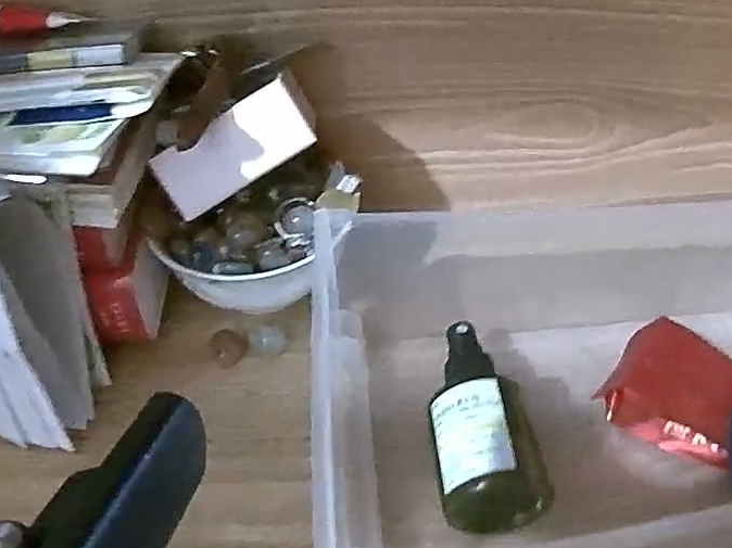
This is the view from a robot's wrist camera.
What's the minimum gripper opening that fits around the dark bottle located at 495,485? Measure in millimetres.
37 mm
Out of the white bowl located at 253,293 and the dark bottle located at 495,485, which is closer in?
The dark bottle
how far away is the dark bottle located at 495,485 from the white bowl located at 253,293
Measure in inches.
5.6 in
